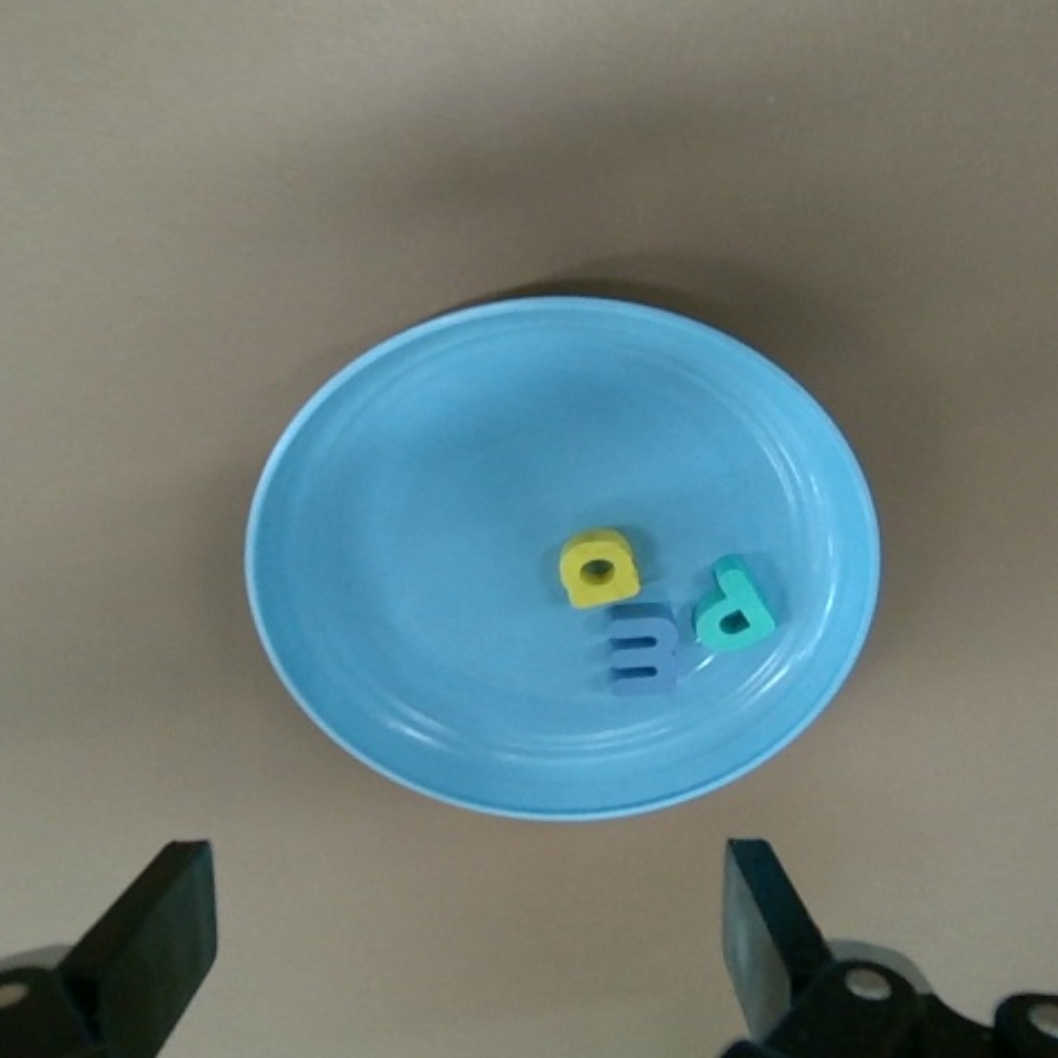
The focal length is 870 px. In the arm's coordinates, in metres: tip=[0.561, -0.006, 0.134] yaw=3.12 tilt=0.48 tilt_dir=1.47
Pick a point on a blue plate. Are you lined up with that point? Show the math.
Blue plate: at (407, 545)
Spot straight below the gripper: (509, 500)
Offset right in the image ≈ -0.034 m
Offset up in the image ≈ -0.017 m
Image right, in the arm's axes = (cos(yaw), sin(yaw)) = (cos(3.12), sin(3.12)) = (-1.000, 0.022)
Image up, in the arm's axes = (-sin(yaw), cos(yaw)) = (-0.022, -1.000)
Move = offset right × image right + offset up × image up = -0.034 × (-1.000, 0.022) + (-0.017) × (-0.022, -1.000) = (0.034, 0.016) m
New position = tip + move = (0.561, -0.006) + (0.034, 0.016) = (0.595, 0.010) m
Length of the move = √(0.034² + 0.016²) = 0.038 m
Lined up (within 0.02 m)? 0.038 ≥ 0.02, so no
